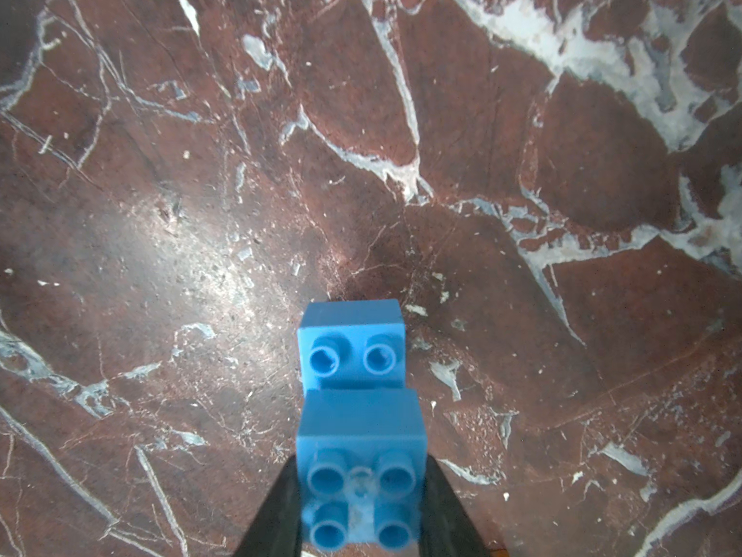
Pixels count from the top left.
Q: Give the lateral move that would center the gripper on the blue square lego brick @ (352, 333). I need it in mm.
A: left by 3 mm
Q: tcp to the blue square lego brick @ (352, 333) along the approach axis, how far
I need it in mm.
A: roughly 17 mm
Q: For the gripper to line up with the blue square lego brick @ (352, 333), what vertical move in the gripper's own frame is needed? I need it in mm.
A: up by 34 mm
